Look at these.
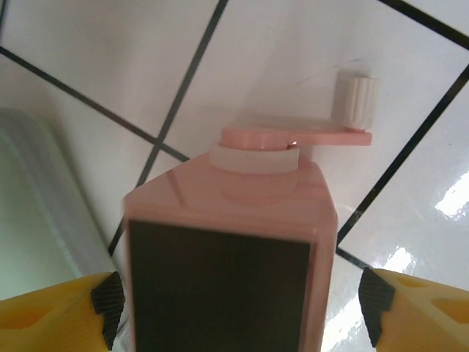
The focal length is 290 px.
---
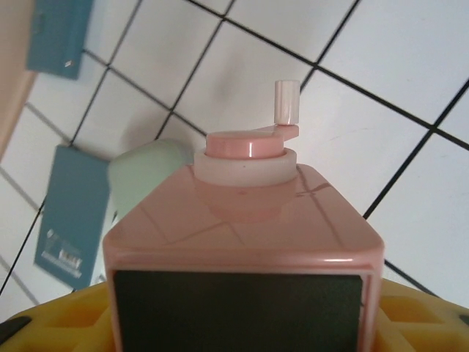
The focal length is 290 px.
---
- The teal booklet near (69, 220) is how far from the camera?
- The depth is 12.7 in.
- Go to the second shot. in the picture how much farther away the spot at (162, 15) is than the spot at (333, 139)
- 2.3 in more distance.
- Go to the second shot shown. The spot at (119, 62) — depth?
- The depth is 12.3 in.
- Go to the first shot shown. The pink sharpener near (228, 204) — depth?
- That's 2.7 in.
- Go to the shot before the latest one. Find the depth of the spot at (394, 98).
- It's roughly 4.7 in from the lens.
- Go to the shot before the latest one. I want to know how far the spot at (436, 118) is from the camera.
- The camera is 4.7 in from the spot at (436, 118).
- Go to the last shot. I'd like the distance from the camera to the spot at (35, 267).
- The spot at (35, 267) sits about 14.3 in away.
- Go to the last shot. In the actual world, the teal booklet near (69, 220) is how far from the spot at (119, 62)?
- Best guess: 7.2 in.
